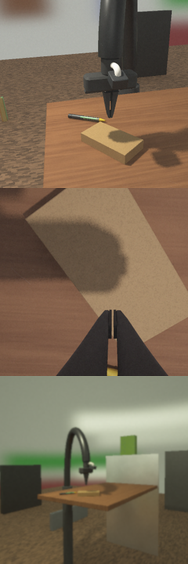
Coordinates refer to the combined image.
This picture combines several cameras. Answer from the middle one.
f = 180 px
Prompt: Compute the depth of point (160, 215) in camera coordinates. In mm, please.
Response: 164mm

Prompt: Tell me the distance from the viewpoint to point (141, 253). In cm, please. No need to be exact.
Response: 15cm

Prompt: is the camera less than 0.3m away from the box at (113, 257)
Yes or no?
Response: yes

